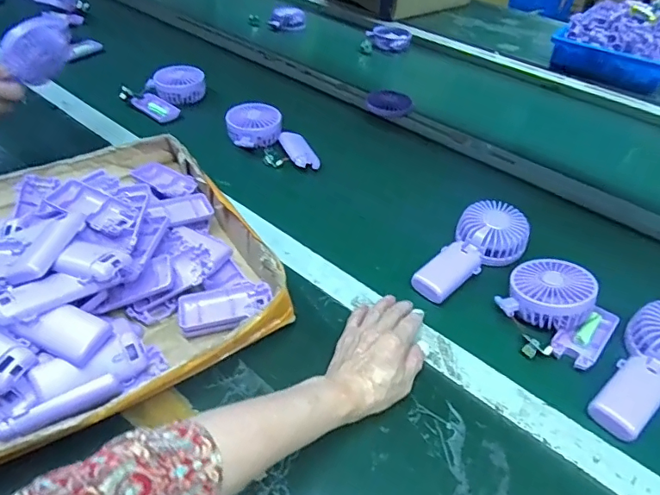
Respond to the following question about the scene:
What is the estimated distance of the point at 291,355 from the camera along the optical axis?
20.64 inches

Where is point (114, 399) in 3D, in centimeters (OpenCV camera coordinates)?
(-18.2, 12.9, 42.0)

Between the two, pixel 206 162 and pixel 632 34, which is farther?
pixel 632 34

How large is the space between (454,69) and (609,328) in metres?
0.855

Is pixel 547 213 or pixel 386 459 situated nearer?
pixel 386 459

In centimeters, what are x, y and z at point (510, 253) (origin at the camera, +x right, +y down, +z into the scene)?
(22.9, 0.7, 63.0)

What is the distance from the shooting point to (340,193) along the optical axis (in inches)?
30.98

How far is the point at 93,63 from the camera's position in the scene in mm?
1094

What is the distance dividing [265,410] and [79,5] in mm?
1373

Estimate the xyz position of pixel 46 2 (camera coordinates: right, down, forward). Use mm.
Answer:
(-759, -658, 1331)

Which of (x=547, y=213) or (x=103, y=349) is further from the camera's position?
(x=547, y=213)

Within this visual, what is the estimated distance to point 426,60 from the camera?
1243 millimetres

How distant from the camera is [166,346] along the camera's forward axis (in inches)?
19.97

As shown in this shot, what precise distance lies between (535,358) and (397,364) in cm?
17.4

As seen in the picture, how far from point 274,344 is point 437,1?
4.218ft

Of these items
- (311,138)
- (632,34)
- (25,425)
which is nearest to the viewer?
(25,425)

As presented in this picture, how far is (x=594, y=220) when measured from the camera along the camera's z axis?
2.502ft

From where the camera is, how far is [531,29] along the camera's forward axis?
1437mm

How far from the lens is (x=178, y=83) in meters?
0.942

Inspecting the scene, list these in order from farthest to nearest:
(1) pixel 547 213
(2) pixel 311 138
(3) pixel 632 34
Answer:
(3) pixel 632 34
(2) pixel 311 138
(1) pixel 547 213

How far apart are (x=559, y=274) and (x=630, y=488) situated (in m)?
0.220

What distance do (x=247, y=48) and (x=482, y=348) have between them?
89.7 centimetres

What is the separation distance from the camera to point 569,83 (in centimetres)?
113.8
